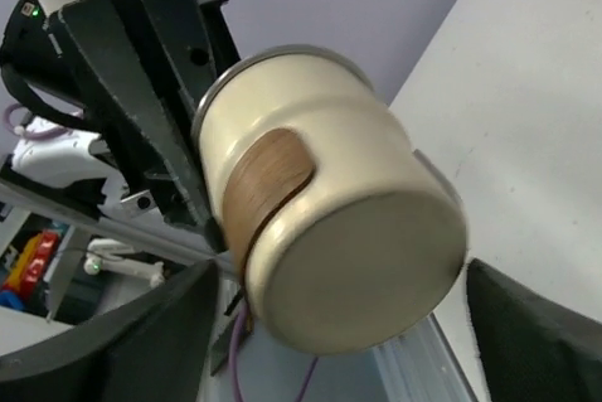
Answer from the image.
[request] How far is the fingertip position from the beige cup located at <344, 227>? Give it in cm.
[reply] 4.1 cm
